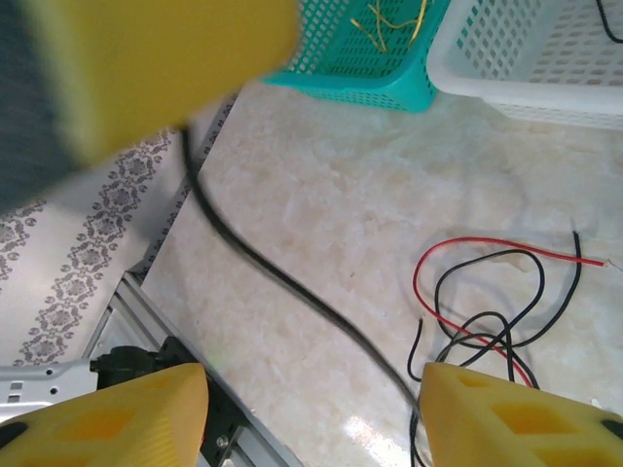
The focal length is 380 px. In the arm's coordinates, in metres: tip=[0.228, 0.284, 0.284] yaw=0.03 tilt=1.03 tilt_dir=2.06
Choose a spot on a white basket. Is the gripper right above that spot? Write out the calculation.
White basket: pixel (539, 58)
Spot straight below the gripper: (523, 399)
Offset right in the picture ≈ 0.080 m
Offset up in the picture ≈ 0.296 m
Picture right, in the arm's axes = (cos(yaw), sin(yaw)) = (cos(0.03), sin(0.03)) = (1.000, 0.030)
Picture up, in the arm's axes = (-sin(yaw), cos(yaw)) = (-0.030, 1.000)
Move = offset right × picture right + offset up × picture up = 0.080 × (1.000, 0.030) + 0.296 × (-0.030, 1.000) = (0.071, 0.298) m
Goal = tip + move = (0.228, 0.284) + (0.071, 0.298) = (0.299, 0.582) m
Length of the move = √(0.071² + 0.298²) = 0.306 m
Lined up (within 0.02 m)? 0.306 ≥ 0.02, so no
